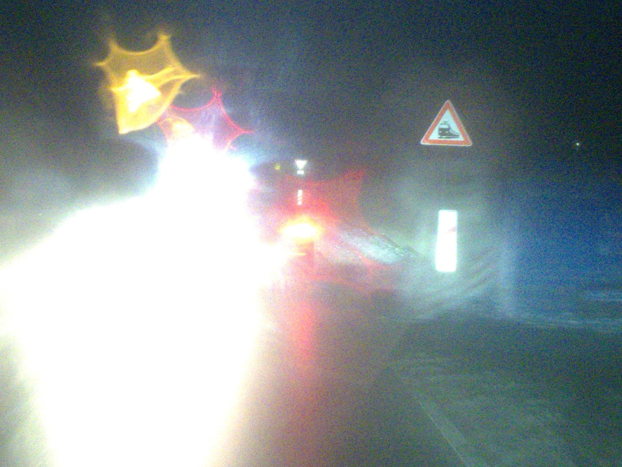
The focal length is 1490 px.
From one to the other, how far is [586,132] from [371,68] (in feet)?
12.0

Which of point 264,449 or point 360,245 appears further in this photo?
point 360,245

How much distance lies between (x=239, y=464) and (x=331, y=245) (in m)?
15.9

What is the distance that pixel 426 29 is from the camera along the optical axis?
79.7ft

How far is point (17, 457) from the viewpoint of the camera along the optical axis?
9138mm

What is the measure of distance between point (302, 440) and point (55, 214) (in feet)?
168

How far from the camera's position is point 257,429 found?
33.5 ft

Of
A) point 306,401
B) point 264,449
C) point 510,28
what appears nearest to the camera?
point 264,449

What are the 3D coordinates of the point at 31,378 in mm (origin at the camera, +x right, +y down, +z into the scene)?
(-2416, 1244, 12800)

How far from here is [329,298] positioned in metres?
24.4

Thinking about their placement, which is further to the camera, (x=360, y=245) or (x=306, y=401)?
(x=360, y=245)

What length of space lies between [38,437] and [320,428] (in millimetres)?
1996

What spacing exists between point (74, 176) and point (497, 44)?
124ft

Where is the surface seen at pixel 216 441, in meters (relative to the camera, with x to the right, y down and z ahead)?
(-0.62, 1.35, 9.72)

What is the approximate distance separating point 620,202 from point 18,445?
16270mm

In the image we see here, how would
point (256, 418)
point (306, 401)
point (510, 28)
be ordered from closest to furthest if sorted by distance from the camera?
1. point (256, 418)
2. point (306, 401)
3. point (510, 28)

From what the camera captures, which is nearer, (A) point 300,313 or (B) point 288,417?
(B) point 288,417

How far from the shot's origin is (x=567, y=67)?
2417 cm

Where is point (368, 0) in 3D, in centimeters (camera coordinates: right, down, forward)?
(94, -377, 2430)

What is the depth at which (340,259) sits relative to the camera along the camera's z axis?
81.0ft

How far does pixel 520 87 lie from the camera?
79.7 feet

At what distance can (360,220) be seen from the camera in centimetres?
2473

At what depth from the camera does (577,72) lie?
24078 mm
